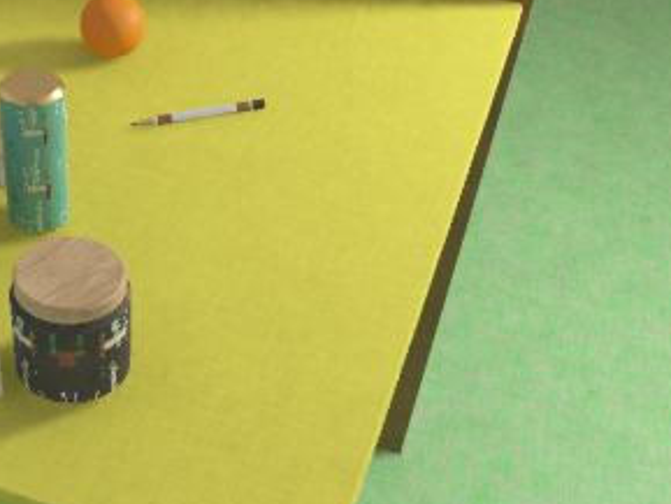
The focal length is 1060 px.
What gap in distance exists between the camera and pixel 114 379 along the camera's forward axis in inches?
29.53

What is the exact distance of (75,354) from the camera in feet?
2.328

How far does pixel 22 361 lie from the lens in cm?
73.1

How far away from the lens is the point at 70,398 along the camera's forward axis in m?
0.736

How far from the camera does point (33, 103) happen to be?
0.805 m

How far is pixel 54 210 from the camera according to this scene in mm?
875

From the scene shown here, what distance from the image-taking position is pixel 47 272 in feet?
2.336

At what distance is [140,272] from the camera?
0.868 metres

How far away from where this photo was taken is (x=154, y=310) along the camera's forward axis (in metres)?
0.836
